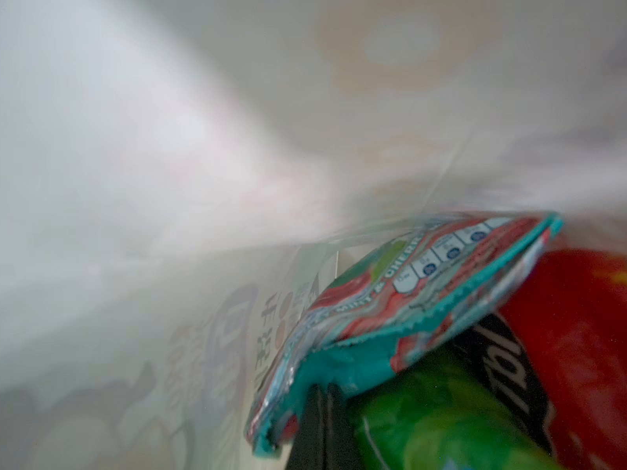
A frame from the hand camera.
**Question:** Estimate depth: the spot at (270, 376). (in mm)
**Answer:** Looks like 99 mm.

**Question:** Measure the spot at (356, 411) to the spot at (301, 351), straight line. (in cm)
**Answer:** Just about 2.5 cm.

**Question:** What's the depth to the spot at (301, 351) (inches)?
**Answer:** I'd say 3.7 in.

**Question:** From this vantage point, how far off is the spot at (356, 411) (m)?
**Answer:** Its depth is about 0.082 m.

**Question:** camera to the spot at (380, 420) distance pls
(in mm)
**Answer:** Close to 77 mm.

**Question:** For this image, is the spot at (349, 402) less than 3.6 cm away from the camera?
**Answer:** no

